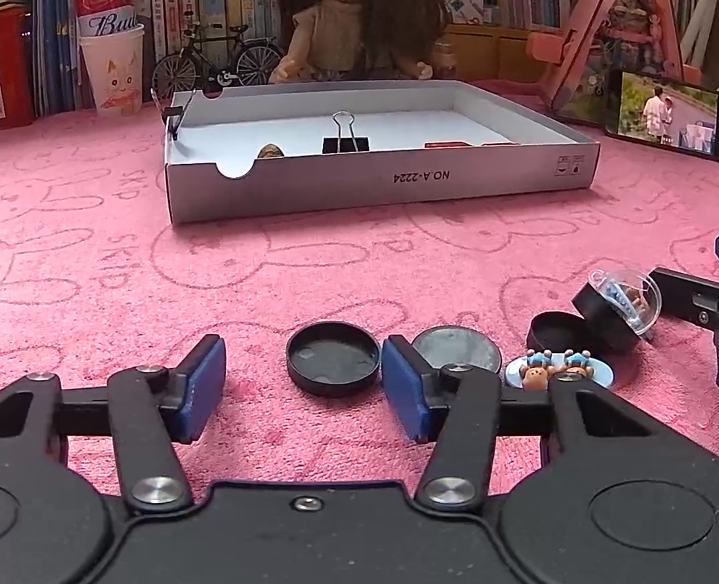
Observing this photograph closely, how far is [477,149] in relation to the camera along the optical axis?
0.968 feet

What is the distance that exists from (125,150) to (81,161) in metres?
0.042

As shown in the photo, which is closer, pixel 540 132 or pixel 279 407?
pixel 279 407

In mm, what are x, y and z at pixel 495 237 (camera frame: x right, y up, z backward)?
(77, 29, -272)

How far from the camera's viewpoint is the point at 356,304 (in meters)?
0.214

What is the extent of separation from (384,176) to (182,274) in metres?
0.130

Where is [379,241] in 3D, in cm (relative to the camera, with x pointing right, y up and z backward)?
(1.1, 2.6, -26.0)

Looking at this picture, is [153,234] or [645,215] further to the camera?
[645,215]

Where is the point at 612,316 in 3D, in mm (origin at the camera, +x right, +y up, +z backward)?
(98, -12, -175)

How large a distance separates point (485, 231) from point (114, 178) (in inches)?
10.03

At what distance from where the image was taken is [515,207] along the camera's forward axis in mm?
309

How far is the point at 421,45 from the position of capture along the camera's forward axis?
1.653 feet

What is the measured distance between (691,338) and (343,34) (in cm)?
46.9

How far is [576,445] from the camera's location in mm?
73

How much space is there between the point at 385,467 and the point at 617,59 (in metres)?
0.547

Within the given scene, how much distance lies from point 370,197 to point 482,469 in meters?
0.234

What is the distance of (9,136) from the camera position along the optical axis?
436mm

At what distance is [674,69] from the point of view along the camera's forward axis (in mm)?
455

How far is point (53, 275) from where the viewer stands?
21.4 cm

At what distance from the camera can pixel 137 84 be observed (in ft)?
1.593

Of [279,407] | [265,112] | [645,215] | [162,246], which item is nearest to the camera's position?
[279,407]

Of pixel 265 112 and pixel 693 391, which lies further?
pixel 265 112

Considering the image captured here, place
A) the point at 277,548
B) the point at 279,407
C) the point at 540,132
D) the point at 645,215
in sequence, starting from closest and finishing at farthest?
the point at 277,548 < the point at 279,407 < the point at 645,215 < the point at 540,132
